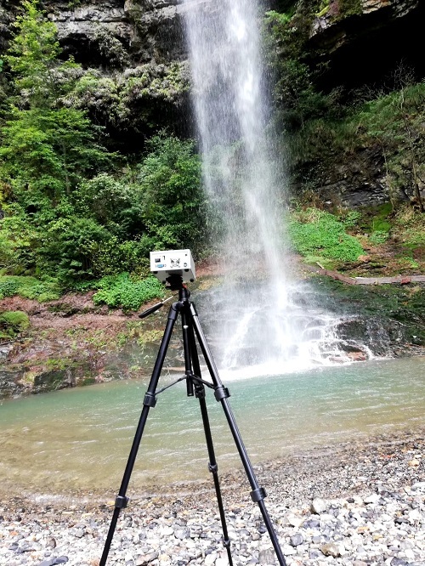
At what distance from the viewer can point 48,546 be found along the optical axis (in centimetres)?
210

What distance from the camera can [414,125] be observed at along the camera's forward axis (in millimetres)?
12719

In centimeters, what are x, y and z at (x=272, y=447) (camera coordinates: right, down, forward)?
(60, 164, 339)

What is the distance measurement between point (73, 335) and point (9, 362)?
1.69 m

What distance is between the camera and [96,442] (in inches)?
161

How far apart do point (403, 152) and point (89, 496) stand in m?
14.6

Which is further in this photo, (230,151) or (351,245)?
(230,151)

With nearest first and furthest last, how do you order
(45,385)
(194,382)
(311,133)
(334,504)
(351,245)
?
(194,382) → (334,504) → (45,385) → (351,245) → (311,133)

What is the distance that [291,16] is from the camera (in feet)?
51.0

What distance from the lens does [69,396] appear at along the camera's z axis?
6973 mm

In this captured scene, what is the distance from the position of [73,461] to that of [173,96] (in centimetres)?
1717

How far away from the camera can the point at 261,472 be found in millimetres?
2924

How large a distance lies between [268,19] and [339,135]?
5.97 metres

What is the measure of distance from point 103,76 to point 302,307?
17.3 m

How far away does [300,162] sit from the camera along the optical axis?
15.9 meters

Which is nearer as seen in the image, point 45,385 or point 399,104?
point 45,385

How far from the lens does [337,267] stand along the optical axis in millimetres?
11188

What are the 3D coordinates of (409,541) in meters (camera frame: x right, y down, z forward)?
(0.99, 1.30, 1.71)

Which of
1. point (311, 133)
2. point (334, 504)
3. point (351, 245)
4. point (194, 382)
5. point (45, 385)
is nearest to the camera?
point (194, 382)

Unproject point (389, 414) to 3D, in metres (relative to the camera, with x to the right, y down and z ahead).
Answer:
(2.00, 1.48, 3.85)

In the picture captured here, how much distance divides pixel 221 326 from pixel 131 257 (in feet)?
17.3

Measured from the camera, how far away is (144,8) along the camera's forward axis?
17547mm
